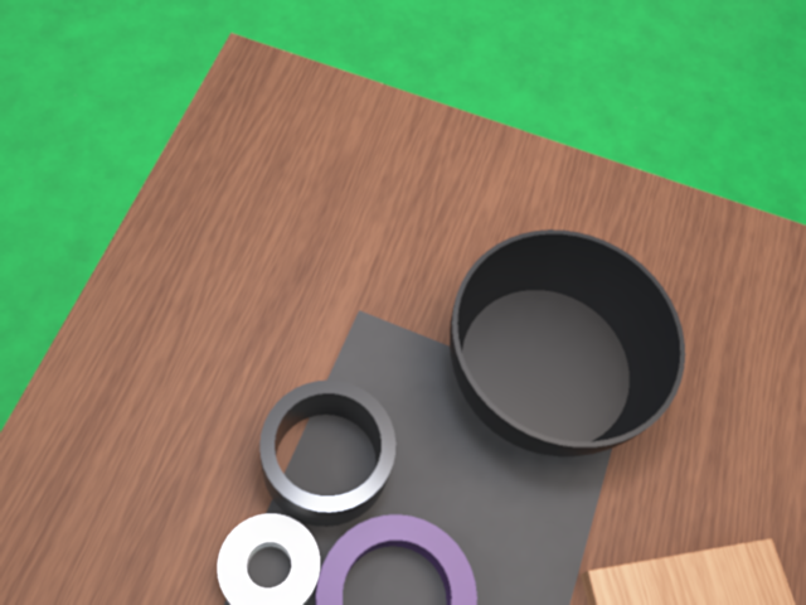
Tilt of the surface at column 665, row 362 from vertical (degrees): 8°
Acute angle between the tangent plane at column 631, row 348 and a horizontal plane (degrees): 67°
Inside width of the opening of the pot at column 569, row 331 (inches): 6.7 in
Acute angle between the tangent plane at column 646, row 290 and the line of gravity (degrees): 4°
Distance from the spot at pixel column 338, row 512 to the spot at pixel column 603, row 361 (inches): 10.1 in
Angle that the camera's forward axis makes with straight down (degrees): 27°
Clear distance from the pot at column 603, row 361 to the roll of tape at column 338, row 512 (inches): 2.3 in
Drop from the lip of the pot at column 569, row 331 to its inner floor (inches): 2.7 in
